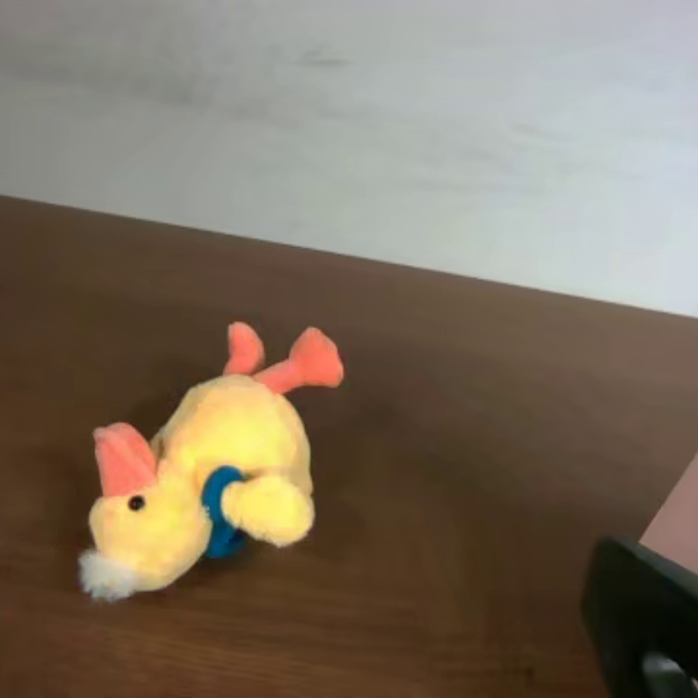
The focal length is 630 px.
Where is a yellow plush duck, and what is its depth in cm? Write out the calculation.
Location: (206, 485)
Endpoints: (95, 450), (309, 476)
Size in the image = √((309 - 95)² + (476 - 450)²) = 216 px
Physical size ≈ 9.6 cm
Distance from the camera = focal length · physical size / size in the image = 630 · 9.6 / 216 = 28.0 cm
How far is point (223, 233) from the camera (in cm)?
62.5
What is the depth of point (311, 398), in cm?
40.9
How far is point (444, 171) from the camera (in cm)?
57.6
